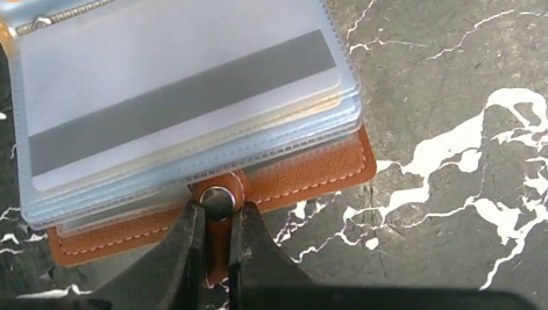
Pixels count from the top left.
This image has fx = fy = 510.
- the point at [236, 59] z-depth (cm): 13.1
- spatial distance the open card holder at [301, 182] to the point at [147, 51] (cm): 5.5
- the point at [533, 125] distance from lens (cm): 17.3
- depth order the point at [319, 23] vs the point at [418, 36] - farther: point at [418, 36]
